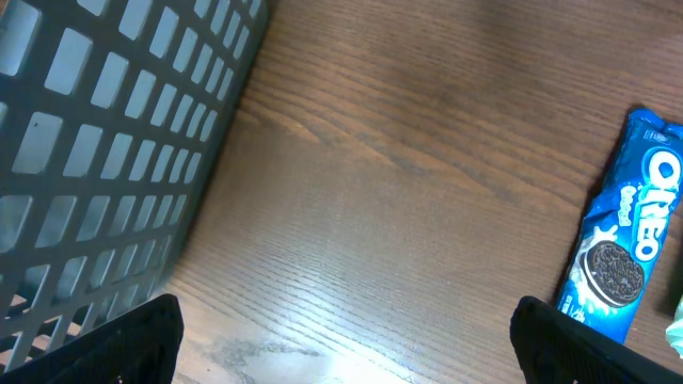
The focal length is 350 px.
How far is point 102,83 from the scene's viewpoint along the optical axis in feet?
0.542

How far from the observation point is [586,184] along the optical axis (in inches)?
11.39

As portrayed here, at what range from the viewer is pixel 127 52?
0.559 feet

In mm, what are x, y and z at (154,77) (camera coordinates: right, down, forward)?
(-108, -66, 195)

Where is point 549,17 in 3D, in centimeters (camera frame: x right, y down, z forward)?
(17.8, -15.3, 29.9)

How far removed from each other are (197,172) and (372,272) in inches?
6.98

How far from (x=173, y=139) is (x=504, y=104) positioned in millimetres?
268

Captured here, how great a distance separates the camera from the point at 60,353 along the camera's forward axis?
0.064m

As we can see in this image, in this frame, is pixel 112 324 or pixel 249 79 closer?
pixel 112 324

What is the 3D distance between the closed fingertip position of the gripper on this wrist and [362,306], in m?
0.227

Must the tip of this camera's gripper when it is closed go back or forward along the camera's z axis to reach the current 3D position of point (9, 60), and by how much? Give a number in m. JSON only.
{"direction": "forward", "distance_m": 0.030}

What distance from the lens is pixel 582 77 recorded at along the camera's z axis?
29.3cm

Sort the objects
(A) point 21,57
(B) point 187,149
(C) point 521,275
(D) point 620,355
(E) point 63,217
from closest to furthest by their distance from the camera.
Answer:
(D) point 620,355 < (A) point 21,57 < (E) point 63,217 < (B) point 187,149 < (C) point 521,275

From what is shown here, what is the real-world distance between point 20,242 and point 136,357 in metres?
0.125

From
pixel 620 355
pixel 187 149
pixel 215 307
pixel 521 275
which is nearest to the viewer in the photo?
pixel 620 355

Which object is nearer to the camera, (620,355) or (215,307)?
(620,355)

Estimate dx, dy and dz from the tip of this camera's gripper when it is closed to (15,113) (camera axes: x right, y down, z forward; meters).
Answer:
(-0.126, -0.064, 0.037)

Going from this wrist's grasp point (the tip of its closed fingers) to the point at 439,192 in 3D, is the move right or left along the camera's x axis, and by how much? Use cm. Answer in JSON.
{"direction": "right", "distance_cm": 8.4}

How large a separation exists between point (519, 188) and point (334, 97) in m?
0.182

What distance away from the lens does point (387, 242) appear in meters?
0.310

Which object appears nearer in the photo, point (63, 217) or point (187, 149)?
point (63, 217)

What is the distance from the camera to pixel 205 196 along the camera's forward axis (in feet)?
1.096

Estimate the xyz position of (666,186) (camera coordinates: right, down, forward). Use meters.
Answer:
(0.234, -0.005, 0.250)

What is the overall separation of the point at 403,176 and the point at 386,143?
34 millimetres

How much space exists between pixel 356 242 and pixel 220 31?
200 mm

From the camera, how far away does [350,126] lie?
1.044 feet

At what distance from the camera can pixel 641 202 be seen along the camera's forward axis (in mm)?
255
